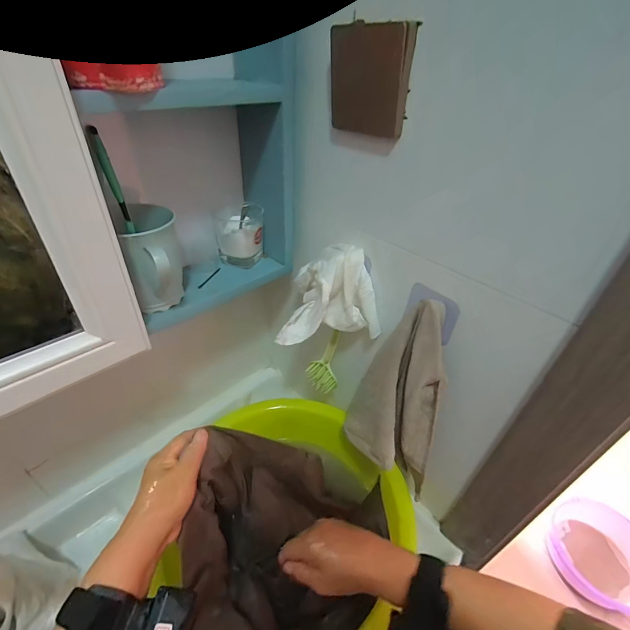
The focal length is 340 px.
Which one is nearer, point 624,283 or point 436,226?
point 624,283

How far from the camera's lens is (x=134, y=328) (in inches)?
13.16

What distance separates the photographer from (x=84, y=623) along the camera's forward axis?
24.5 centimetres

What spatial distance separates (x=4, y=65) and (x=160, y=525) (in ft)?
1.171

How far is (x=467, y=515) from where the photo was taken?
466 millimetres

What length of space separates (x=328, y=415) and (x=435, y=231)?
17.39 inches

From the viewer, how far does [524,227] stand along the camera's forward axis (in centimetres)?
54.5

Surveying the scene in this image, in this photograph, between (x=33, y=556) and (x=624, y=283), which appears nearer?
(x=624, y=283)

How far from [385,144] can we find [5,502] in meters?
0.665

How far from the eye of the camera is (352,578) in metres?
0.330

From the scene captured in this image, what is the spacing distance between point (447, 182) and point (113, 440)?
792mm

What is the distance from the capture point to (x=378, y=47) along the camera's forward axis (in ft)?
0.983

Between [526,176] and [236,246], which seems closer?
[236,246]

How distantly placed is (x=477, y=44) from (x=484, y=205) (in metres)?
0.254

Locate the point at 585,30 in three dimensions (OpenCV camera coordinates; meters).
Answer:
(0.328, -0.345, 0.412)

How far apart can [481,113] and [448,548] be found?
2.333ft

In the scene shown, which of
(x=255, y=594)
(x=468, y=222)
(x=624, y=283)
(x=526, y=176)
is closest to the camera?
(x=624, y=283)

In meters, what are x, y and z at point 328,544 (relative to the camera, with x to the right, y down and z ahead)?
(0.014, 0.238, 0.353)

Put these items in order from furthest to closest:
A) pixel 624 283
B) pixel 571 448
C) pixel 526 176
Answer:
pixel 526 176
pixel 571 448
pixel 624 283

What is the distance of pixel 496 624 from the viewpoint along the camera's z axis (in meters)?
0.280

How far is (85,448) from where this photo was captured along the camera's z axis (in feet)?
1.860

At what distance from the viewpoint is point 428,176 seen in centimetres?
70.5

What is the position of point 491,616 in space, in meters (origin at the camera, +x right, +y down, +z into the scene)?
(0.147, 0.252, 0.284)
